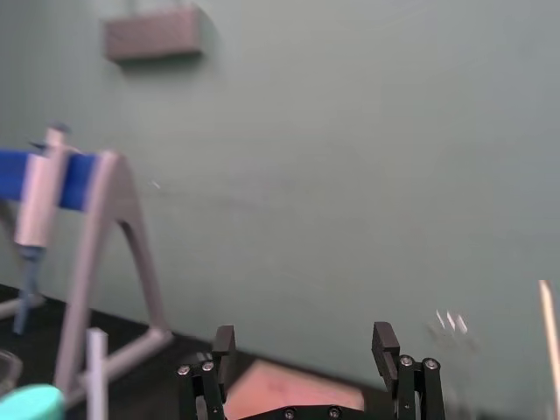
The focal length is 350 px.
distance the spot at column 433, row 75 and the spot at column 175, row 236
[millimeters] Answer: 642 millimeters.
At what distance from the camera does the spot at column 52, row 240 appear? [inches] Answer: 39.6 inches.
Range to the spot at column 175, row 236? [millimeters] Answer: 832 millimeters.
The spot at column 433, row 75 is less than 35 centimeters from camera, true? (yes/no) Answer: No.
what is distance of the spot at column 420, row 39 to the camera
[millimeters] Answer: 576 millimeters.
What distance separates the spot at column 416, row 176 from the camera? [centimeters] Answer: 61.0 centimeters.
